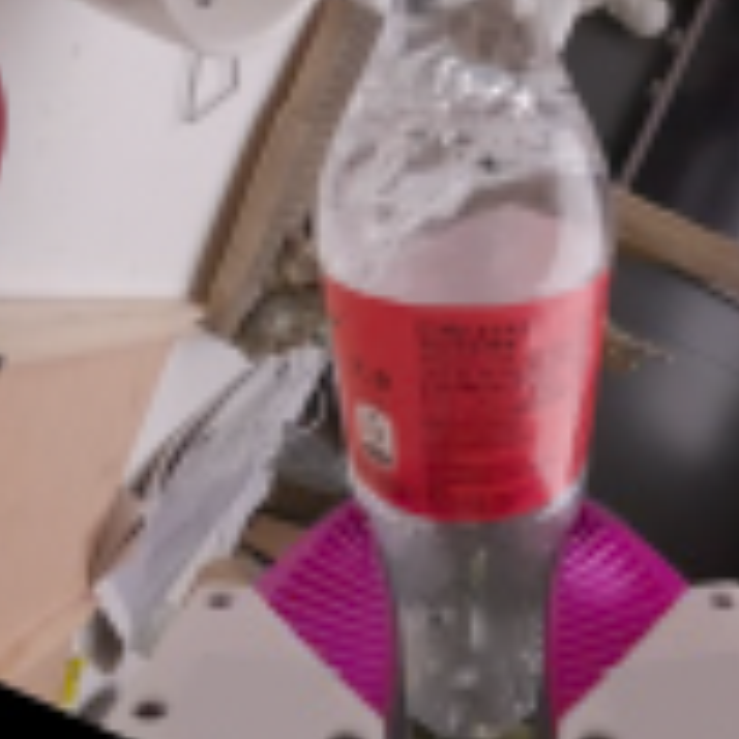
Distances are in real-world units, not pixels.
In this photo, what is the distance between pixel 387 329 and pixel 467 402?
1.6 centimetres

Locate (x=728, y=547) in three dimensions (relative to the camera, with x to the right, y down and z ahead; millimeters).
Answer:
(1563, 883, 2472)

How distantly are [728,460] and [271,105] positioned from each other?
2614 mm

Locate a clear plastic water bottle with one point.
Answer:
(460, 300)

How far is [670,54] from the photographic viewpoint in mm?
2049

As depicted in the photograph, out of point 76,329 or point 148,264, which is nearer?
point 76,329

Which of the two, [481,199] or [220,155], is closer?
[481,199]

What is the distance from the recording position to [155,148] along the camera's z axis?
28.0cm

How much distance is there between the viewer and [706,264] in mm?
447

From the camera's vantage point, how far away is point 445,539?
0.375 ft

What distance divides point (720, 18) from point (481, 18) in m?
2.605

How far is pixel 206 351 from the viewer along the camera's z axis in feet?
1.665

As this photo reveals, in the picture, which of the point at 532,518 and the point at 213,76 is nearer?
the point at 532,518

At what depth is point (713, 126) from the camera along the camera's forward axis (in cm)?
202.4

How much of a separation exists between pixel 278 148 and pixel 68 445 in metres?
0.219

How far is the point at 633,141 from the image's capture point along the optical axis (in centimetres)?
215.7

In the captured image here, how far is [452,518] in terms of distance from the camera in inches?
4.34

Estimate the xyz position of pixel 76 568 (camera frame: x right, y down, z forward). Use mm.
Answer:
(-230, 162, 434)
